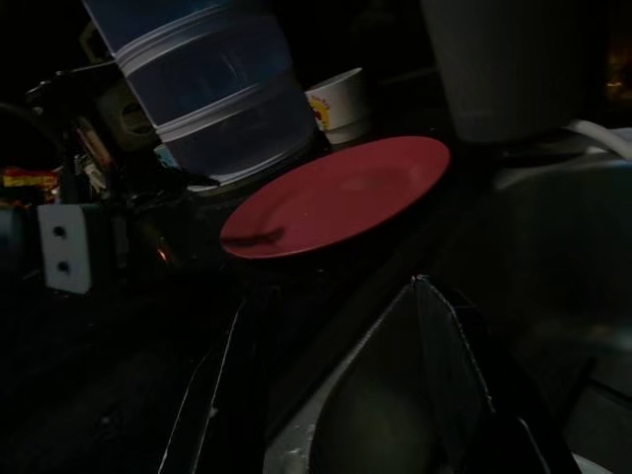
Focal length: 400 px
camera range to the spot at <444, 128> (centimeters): 44.3
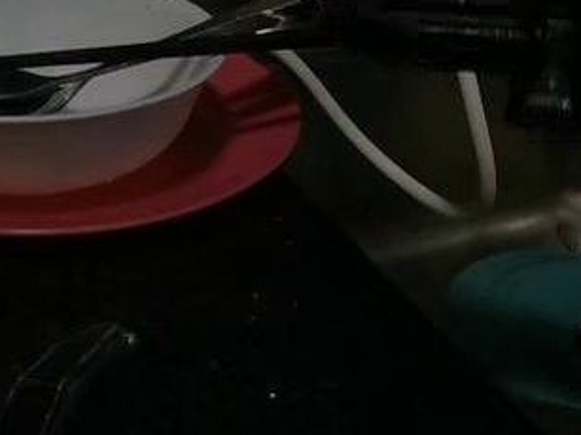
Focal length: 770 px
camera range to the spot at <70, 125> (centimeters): 25.2
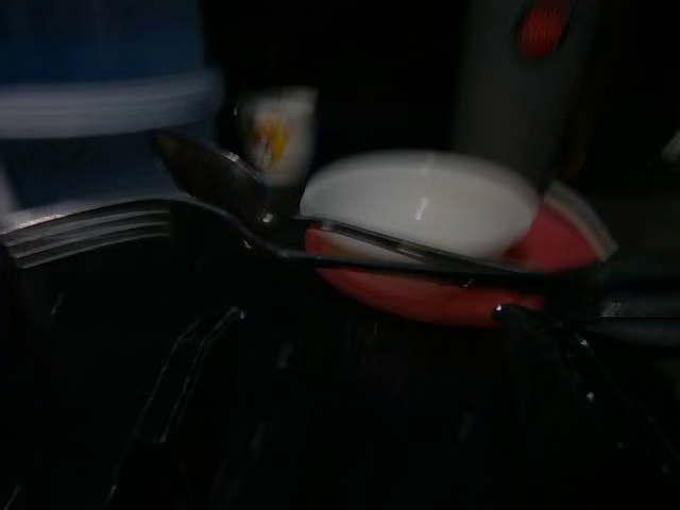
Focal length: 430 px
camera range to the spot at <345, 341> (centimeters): 25.6
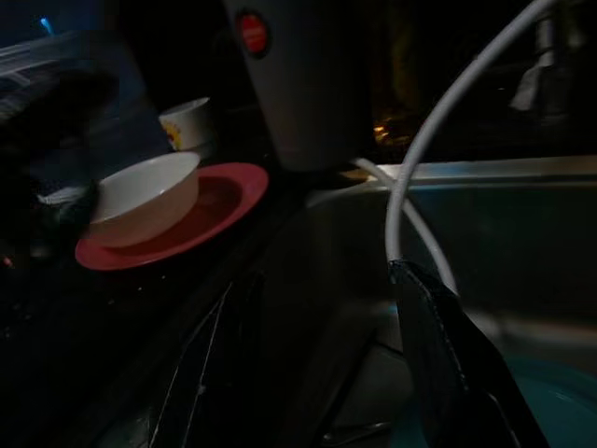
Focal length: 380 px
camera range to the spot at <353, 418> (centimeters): 37.9
